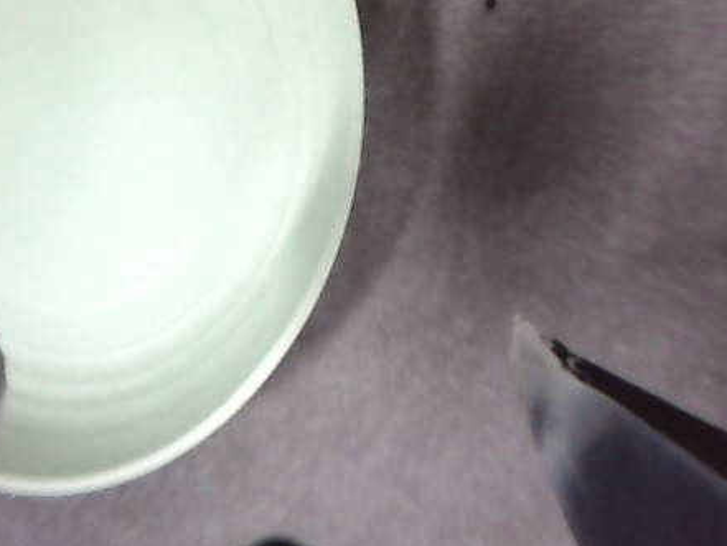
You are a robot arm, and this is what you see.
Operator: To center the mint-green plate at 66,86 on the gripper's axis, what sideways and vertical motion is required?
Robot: Left by 2 in and up by 1 in.
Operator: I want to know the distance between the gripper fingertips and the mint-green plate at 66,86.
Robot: Approximately 5 in.
